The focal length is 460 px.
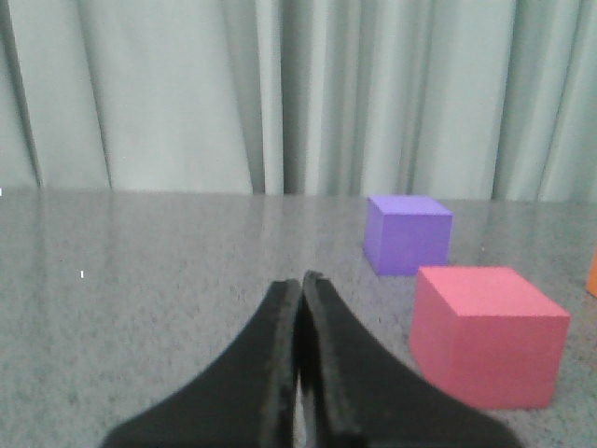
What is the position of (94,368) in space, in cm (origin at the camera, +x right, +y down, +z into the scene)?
(-12.0, 9.6, 27.0)

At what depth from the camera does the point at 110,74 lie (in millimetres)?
613

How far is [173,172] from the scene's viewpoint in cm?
65.2

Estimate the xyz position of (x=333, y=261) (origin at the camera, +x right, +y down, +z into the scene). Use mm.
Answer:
(32, 55, 431)

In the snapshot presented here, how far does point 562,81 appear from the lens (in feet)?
2.098

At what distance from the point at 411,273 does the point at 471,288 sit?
0.491 feet

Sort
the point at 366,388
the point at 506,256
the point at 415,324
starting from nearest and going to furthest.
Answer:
the point at 366,388 < the point at 415,324 < the point at 506,256

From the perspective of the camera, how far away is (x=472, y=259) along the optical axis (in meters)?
0.452

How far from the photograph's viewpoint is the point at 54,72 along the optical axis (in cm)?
59.3

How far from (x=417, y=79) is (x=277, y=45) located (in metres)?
0.204

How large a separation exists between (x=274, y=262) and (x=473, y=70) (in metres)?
0.405

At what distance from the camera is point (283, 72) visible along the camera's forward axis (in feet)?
2.079

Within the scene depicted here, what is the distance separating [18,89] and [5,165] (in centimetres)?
10.6

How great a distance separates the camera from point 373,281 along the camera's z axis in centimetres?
39.4

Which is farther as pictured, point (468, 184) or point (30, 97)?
point (468, 184)

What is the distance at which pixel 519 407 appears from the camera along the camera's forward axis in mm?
247

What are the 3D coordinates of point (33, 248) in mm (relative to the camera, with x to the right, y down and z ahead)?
(-253, 43, 439)

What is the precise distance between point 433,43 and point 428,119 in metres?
0.105

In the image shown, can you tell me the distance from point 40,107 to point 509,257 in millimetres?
597

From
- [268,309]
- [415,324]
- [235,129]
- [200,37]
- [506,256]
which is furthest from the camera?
[235,129]

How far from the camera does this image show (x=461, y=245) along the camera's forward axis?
1.594 feet

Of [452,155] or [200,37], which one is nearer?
[200,37]

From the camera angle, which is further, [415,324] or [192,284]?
[192,284]
